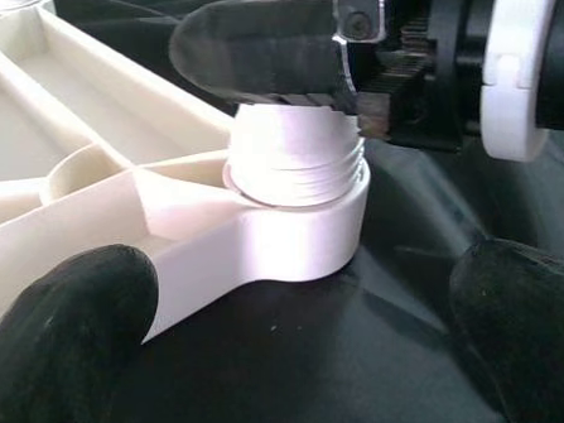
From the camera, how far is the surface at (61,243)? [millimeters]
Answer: 169 millimeters
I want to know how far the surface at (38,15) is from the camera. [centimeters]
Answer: 33 centimeters
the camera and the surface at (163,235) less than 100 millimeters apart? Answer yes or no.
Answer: no
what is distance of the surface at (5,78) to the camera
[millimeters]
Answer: 282 millimeters
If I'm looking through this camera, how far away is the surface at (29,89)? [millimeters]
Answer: 259 millimeters
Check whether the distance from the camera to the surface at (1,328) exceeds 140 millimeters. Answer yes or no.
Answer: no
